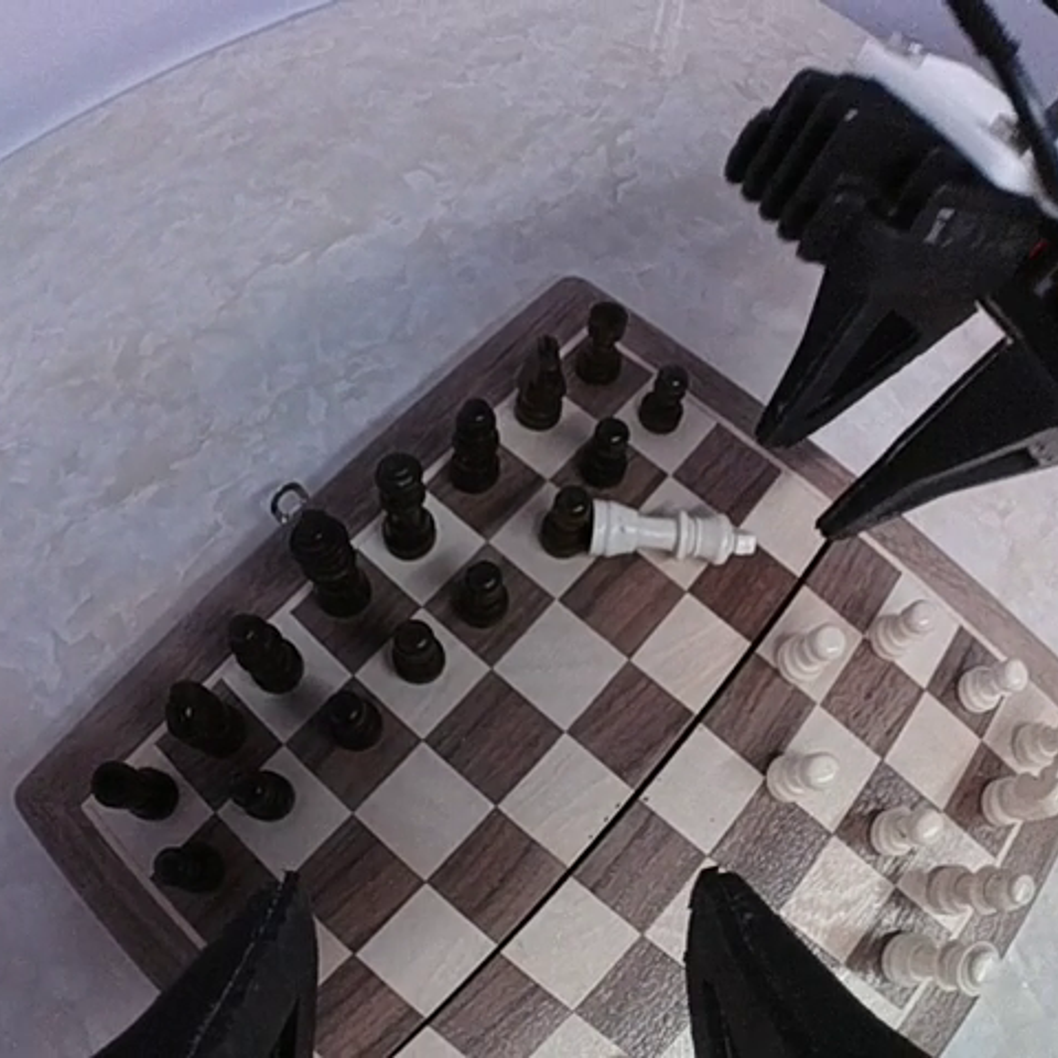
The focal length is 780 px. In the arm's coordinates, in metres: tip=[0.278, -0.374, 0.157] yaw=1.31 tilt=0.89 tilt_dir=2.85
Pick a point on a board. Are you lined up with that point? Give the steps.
Board: pixel (499, 860)
Where the gripper would land if lowered vertically: (484, 892)
Gap right in the image ≈ 0.005 m
Gap up in the image ≈ 0.009 m
Image right, in the arm's axes = (cos(yaw), sin(yaw)) = (cos(1.31), sin(1.31)) = (0.258, 0.966)
Image up, in the arm's axes = (-sin(yaw), cos(yaw)) = (-0.966, 0.258)
Move = gap right × image right + gap up × image up = 0.005 × (0.258, 0.966) + 0.009 × (-0.966, 0.258) = (-0.007, 0.007) m
Goal = tip + move = (0.278, -0.374) + (-0.007, 0.007) = (0.271, -0.367) m
Distance to move = √((-0.007)² + 0.007²) = 0.010 m
Lined up (within 0.02 m)? 0.010 < 0.02, so yes
